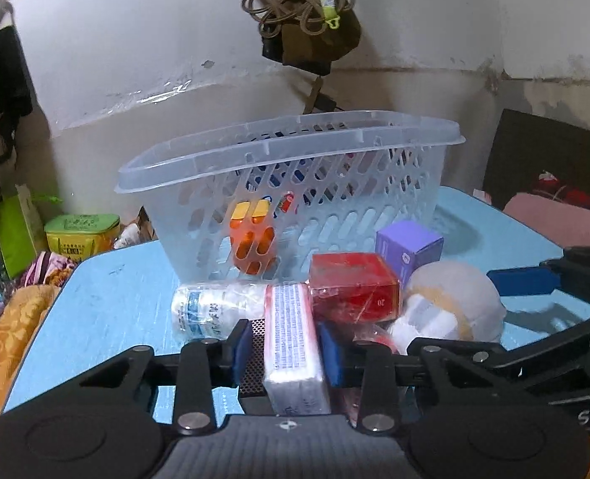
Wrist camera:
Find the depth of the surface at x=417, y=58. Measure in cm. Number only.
94.2
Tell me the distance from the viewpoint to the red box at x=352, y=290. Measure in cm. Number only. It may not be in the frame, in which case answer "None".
15.7
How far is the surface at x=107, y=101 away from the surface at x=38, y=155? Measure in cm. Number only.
34.5
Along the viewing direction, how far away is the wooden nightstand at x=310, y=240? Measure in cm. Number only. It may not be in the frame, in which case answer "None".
None
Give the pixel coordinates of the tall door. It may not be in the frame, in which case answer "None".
None
